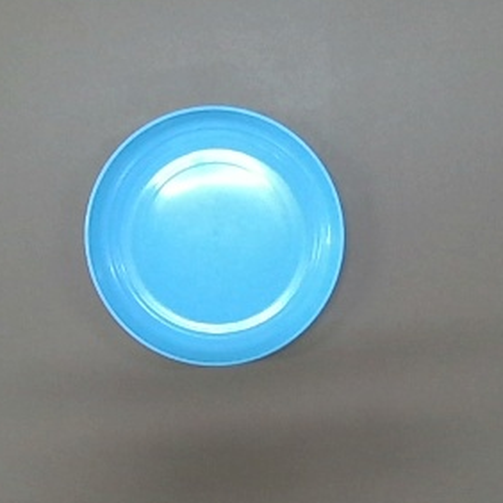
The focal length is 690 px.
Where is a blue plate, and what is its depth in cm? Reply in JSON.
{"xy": [216, 238], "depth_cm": 54.3}
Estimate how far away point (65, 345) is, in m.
0.564
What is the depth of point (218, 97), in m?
0.535
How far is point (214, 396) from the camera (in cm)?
56.4
